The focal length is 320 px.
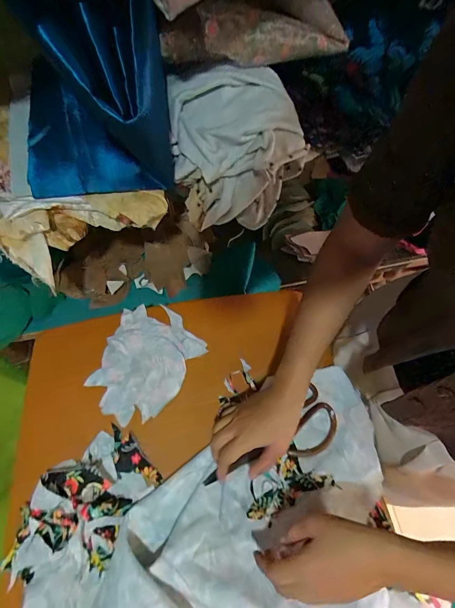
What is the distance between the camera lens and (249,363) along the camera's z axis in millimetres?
515

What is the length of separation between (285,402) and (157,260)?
0.426 m

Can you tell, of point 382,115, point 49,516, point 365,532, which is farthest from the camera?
point 382,115

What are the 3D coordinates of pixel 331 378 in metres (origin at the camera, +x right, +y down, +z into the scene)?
(0.165, 0.118, 0.507)

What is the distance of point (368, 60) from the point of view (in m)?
0.439

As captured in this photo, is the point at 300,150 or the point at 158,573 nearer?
the point at 158,573

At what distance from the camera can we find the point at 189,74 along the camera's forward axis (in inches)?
15.90

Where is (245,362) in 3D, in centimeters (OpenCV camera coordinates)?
(2.9, 9.3, 50.9)

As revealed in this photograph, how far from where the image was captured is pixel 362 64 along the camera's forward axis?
440 millimetres

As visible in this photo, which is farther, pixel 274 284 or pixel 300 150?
pixel 274 284

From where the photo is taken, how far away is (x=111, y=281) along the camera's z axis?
0.653 metres

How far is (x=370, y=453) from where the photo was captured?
1.466ft

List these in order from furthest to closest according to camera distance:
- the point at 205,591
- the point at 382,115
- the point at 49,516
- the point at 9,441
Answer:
1. the point at 9,441
2. the point at 382,115
3. the point at 49,516
4. the point at 205,591

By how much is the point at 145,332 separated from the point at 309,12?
49.4 cm

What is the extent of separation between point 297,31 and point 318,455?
551 mm

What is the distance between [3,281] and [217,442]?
0.546 m

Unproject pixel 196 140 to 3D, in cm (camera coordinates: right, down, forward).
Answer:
(-4.0, -20.8, 40.8)

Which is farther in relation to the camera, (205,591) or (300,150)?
(300,150)

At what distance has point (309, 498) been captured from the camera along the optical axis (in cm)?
40.8

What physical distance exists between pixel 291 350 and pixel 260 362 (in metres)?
0.123

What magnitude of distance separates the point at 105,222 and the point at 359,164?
1.283 feet

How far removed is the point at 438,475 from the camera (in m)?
0.432

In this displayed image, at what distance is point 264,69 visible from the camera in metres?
0.423
